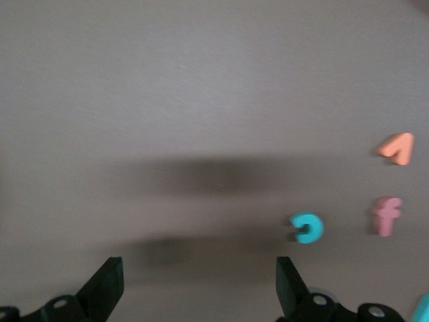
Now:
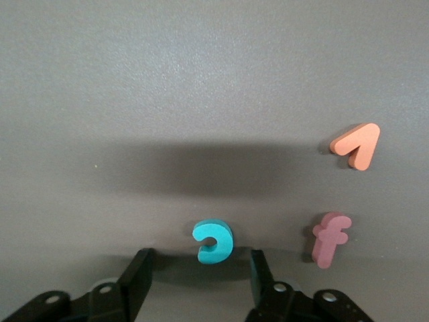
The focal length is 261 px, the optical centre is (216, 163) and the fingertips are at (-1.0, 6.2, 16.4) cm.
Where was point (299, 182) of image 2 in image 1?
[360, 178]
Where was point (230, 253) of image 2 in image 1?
[322, 234]
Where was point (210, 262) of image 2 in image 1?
[308, 242]
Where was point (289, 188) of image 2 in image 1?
[354, 183]
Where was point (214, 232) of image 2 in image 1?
[308, 220]
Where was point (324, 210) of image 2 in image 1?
[380, 195]
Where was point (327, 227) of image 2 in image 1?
[384, 206]
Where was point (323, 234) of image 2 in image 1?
[382, 212]
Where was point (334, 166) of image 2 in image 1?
[383, 164]
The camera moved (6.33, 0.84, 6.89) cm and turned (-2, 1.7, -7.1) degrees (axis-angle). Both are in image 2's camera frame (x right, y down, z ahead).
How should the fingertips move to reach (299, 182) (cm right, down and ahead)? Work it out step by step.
Same point in image 1: (360, 178)
Lens distortion: small
Without the rotation = (360, 178) rotated by (2, -1.7, 7.1) degrees = (347, 186)
Parallax in x = 347 - 299 = 48 px
Pixels from centre = 347 - 216 = 131 px
Depth = (focal length * move right - pixels from centre * move ahead) / parallax = (261 * 6.33 - 131 * 6.89) / 48 = (1652.13 - 902.59) / 48 = 749.54 / 48 = 15.6 cm
Right of the camera = (x - centre x) * depth / focal length = (299 - 216) * 15.6 / 261 = 5.0 cm
Down from the camera = (y - centre y) * depth / focal length = (182 - 163) * 15.6 / 261 = 1.1 cm
Offset = (right, down, depth) - fingertips = (5.0, 1.1, 15.6) - (-1.0, 6.2, 16.4) = (6.0, -5.1, -0.8) cm
Is that point where the fingertips would close? no
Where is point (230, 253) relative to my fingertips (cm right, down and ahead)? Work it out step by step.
Same point in image 1: (322, 234)
Lens distortion: small
Without the rotation = (322, 234) rotated by (2, -1.7, 7.1) degrees = (303, 235)
Parallax in x = 303 - 230 = 73 px
Pixels from centre = 303 - 216 = 87 px
Depth = (focal length * move right - pixels from centre * move ahead) / parallax = (261 * 6.33 - 87 * 6.89) / 73 = (1652.13 - 599.43) / 73 = 1052.7 / 73 = 14.4 cm
Right of the camera = (x - centre x) * depth / focal length = (230 - 216) * 14.4 / 261 = 0.8 cm
Down from the camera = (y - centre y) * depth / focal length = (253 - 163) * 14.4 / 261 = 5.0 cm
Offset = (right, down, depth) - fingertips = (0.8, 5.0, 14.4) - (-1.0, 6.2, 16.4) = (1.8, -1.2, -2.0) cm
Is that point where the fingertips would close? maybe
